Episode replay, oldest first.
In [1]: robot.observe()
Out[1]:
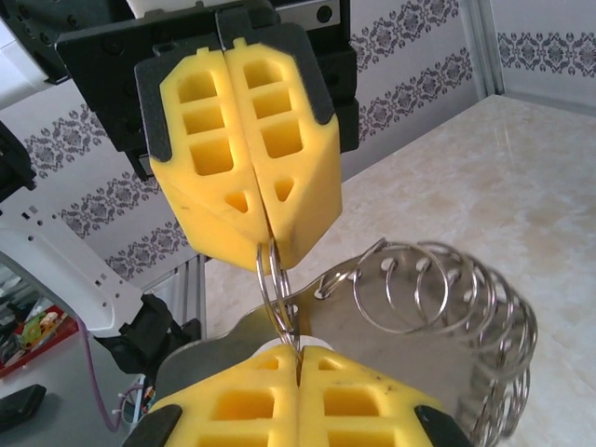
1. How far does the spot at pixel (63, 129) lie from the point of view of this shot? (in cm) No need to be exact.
65
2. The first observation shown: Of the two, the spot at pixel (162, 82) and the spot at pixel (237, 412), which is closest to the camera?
spot at pixel (237, 412)
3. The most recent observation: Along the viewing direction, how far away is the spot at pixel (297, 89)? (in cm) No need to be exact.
10
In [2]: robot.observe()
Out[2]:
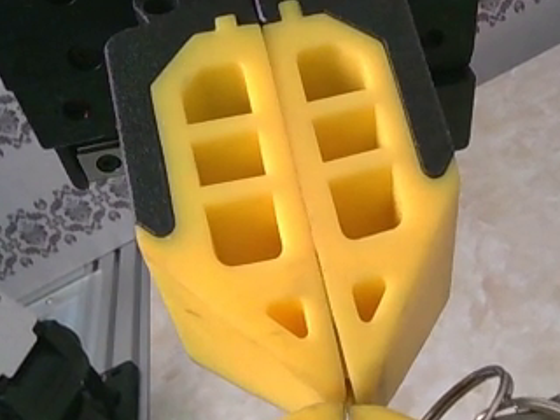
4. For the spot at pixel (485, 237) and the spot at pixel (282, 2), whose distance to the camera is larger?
spot at pixel (485, 237)
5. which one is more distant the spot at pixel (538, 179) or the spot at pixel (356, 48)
spot at pixel (538, 179)
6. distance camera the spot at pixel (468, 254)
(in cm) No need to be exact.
57
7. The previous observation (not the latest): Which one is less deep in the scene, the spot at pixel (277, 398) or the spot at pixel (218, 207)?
spot at pixel (277, 398)
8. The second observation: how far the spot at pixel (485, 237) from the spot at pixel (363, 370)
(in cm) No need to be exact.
51
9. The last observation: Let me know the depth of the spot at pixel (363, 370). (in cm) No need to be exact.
10
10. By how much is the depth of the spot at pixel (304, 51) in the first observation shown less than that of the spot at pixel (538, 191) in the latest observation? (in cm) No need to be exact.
48
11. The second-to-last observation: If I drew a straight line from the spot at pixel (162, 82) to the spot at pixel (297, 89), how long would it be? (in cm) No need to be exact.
4
